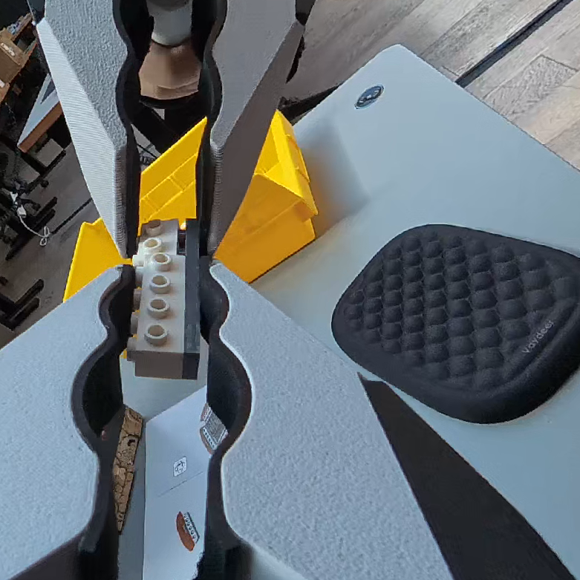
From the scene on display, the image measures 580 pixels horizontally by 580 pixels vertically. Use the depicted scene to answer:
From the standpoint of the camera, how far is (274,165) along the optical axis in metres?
0.763

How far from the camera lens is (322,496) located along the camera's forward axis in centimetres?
7.7

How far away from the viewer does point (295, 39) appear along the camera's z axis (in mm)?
161

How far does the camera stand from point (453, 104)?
2.031ft

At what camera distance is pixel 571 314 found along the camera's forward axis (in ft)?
1.261

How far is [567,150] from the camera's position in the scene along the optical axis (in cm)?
158.1
